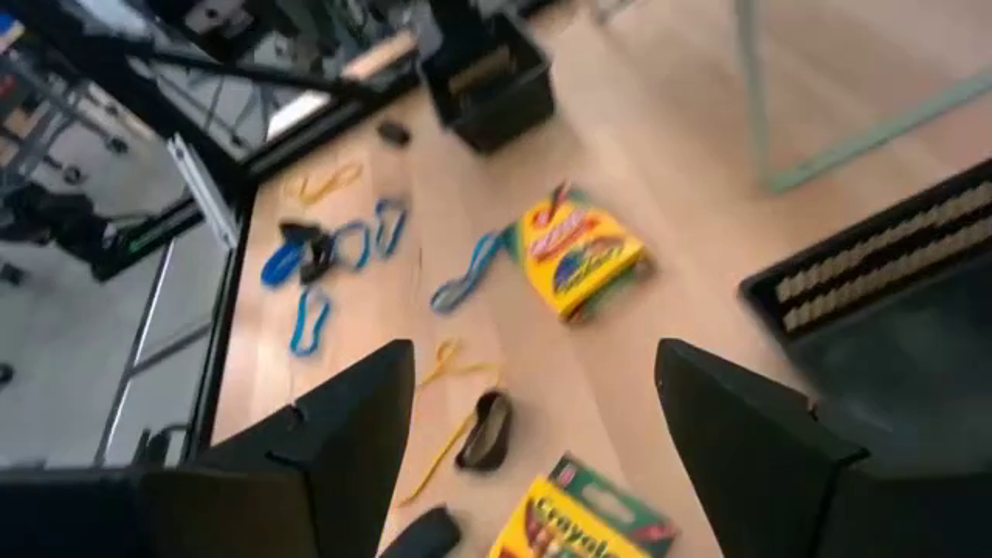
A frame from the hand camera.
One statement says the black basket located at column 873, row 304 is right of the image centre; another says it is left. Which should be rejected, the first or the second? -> the second
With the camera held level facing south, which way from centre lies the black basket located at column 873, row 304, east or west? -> west
